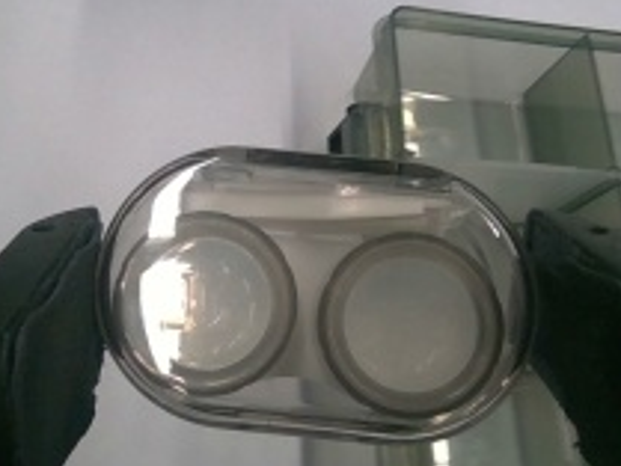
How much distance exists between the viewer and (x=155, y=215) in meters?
0.080

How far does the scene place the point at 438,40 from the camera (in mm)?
197

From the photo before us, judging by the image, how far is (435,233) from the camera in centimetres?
8.2

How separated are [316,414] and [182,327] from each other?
1.9 cm

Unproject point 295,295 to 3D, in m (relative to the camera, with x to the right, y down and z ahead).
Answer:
(-0.002, 0.008, 0.079)

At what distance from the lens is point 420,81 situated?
22.2cm

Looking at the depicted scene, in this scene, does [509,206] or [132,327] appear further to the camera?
[509,206]

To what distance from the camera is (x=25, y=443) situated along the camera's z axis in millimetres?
65

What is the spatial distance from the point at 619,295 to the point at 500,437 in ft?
0.444

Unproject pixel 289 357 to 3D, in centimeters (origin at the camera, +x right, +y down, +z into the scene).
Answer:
(-0.3, 1.5, 7.9)

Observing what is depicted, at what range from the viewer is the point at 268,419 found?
0.078 metres

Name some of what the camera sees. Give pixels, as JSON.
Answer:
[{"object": "clear oval case", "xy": [310, 292]}]

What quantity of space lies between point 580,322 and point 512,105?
169 millimetres

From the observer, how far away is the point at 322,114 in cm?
21.9

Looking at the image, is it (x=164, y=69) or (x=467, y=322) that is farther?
(x=164, y=69)

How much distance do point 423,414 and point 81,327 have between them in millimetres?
43

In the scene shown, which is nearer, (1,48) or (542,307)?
(542,307)

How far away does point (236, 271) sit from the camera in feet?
0.261
